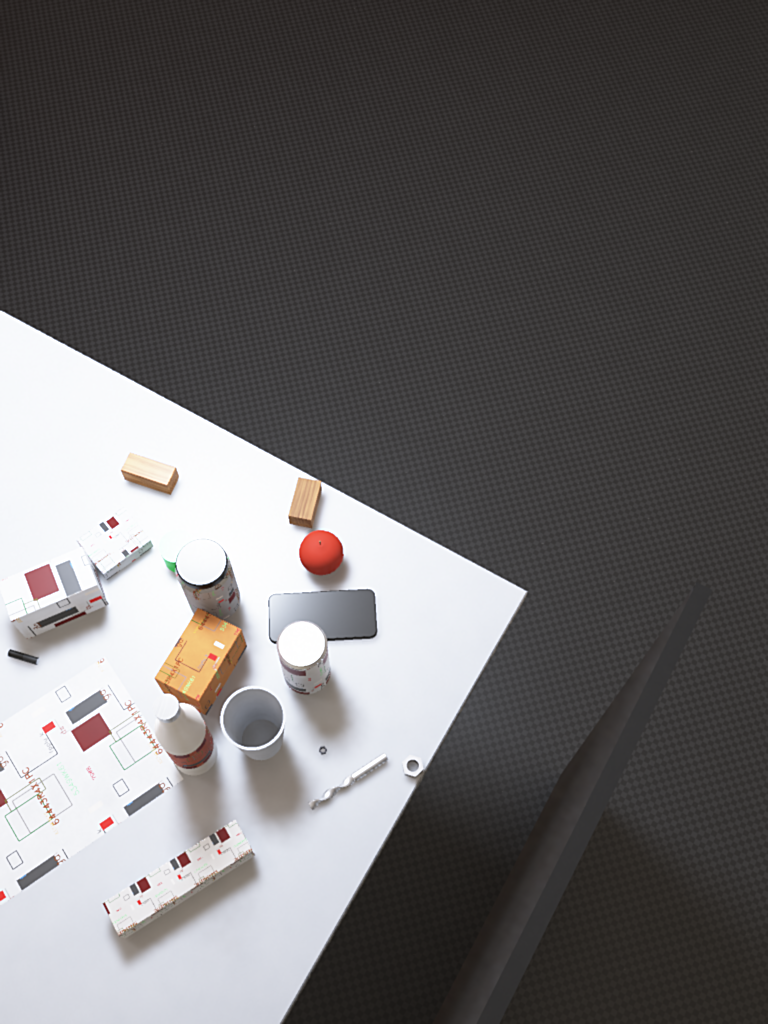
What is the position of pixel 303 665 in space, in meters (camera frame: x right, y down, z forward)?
(-0.103, 0.196, 1.400)

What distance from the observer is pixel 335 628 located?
154.2cm

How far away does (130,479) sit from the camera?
5.380 ft

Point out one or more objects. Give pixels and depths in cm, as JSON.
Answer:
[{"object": "block", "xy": [305, 502], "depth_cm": 160.3}]

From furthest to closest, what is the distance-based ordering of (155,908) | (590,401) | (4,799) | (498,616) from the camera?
(590,401)
(498,616)
(4,799)
(155,908)

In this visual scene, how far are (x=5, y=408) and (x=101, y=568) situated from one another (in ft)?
1.103

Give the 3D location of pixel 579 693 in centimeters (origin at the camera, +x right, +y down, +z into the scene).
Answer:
(42.1, 39.1, 235.5)

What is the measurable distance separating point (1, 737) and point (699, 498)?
1.689 meters

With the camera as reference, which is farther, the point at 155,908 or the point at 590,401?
the point at 590,401

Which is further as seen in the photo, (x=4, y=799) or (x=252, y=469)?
(x=252, y=469)

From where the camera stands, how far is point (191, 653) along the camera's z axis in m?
1.458

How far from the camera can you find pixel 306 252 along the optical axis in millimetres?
2861

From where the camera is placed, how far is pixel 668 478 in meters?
2.581

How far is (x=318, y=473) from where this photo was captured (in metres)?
2.581

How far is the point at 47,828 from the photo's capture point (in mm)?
1429

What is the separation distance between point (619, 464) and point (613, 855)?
899mm

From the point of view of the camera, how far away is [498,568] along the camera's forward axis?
2479mm

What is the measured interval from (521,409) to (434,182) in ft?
2.428
